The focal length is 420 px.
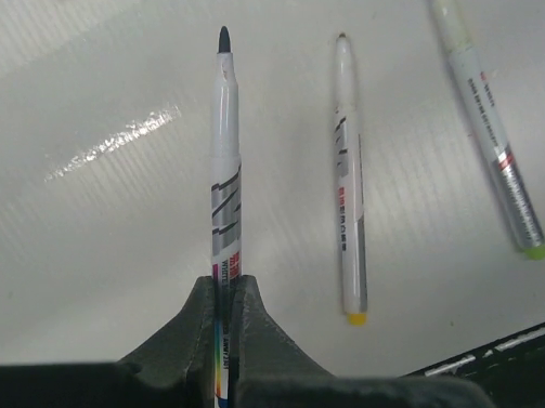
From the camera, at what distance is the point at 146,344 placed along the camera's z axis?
0.084 meters

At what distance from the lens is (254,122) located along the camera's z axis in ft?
0.600

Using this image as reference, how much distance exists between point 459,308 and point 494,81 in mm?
106

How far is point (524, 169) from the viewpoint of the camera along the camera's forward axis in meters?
0.191

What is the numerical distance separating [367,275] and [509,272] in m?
0.068

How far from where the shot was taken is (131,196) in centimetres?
19.0

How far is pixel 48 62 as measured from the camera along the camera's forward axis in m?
0.174

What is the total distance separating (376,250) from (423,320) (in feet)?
0.148

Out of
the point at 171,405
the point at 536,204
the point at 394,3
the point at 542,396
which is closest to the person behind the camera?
the point at 171,405

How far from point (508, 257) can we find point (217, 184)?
15.1 centimetres

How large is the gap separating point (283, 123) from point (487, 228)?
106 mm

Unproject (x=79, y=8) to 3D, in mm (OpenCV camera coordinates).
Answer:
(-79, -80, 169)

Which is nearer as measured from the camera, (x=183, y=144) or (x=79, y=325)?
(x=183, y=144)

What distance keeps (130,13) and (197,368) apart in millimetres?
152

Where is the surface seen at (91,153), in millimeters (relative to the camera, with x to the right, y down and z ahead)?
(-81, -23, 185)

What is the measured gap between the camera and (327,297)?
0.205 meters

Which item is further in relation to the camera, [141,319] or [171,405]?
[141,319]

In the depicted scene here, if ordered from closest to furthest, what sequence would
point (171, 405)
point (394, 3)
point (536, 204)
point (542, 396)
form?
point (171, 405), point (394, 3), point (536, 204), point (542, 396)

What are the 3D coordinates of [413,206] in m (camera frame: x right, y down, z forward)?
(0.064, 0.001, 0.194)

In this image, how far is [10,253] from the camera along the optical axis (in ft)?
0.642

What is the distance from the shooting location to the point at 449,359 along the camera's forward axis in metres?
0.215

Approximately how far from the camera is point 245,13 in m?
0.172
